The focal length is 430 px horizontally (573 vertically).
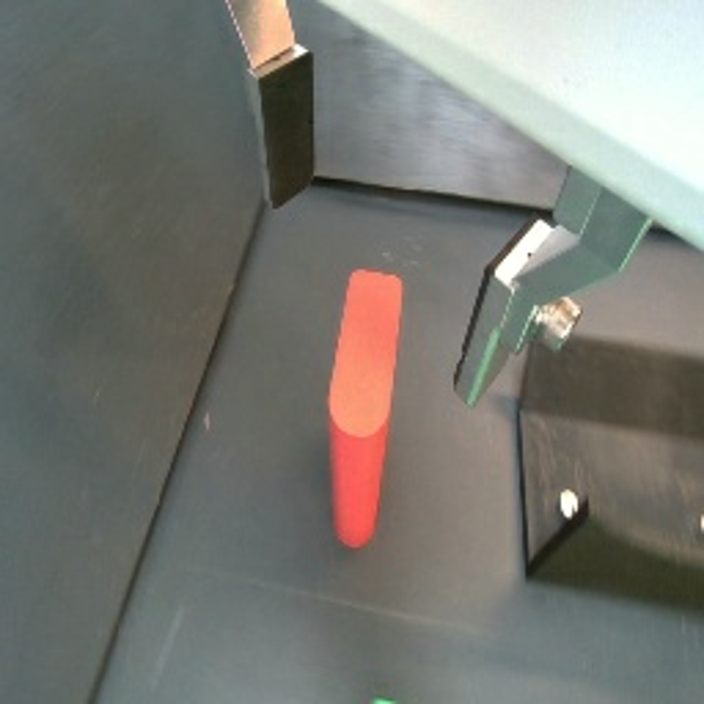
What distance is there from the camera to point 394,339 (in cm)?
18.0

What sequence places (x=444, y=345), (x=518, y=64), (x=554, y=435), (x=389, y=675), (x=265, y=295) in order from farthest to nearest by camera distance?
(x=265, y=295)
(x=444, y=345)
(x=554, y=435)
(x=389, y=675)
(x=518, y=64)

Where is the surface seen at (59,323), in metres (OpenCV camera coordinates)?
(-0.149, -0.013, 0.224)

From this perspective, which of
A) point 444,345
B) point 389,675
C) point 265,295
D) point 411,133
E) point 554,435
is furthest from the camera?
point 411,133

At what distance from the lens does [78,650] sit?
0.202 metres

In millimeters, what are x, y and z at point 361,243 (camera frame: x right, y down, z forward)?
(14, -68, 348)

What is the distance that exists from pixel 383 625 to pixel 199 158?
26.6 cm

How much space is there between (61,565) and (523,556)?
0.781ft

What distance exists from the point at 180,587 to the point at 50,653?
0.059m

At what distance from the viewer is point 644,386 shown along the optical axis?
0.848ft

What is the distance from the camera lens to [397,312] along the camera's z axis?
0.186m

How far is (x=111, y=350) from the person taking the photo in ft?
0.793

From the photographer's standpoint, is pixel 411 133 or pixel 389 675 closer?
pixel 389 675

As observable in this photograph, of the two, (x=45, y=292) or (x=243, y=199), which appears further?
(x=243, y=199)

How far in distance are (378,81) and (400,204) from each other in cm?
7.8

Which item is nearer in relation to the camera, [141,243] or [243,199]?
[141,243]

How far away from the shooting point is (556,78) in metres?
0.065

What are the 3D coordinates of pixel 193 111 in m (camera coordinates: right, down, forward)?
(-0.113, -0.137, 0.321)

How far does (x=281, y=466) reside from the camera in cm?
26.4

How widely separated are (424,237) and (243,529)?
0.218 m

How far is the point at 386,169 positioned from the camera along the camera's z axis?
0.362m

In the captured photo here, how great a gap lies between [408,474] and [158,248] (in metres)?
0.191

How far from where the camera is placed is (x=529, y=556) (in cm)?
23.4
